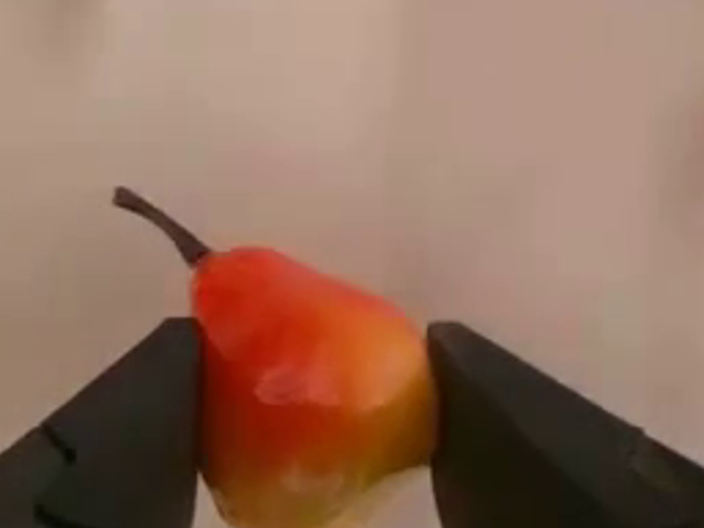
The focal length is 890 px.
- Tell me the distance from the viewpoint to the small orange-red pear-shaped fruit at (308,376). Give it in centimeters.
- 9.5 cm
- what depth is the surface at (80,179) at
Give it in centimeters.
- 13.1 cm
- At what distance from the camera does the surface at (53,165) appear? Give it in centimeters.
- 13.0 cm
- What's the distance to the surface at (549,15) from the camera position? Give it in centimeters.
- 14.0 cm
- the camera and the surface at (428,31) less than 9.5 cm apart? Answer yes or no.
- no
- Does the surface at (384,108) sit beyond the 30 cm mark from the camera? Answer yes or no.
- no
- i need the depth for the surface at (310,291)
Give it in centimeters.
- 10.2 cm
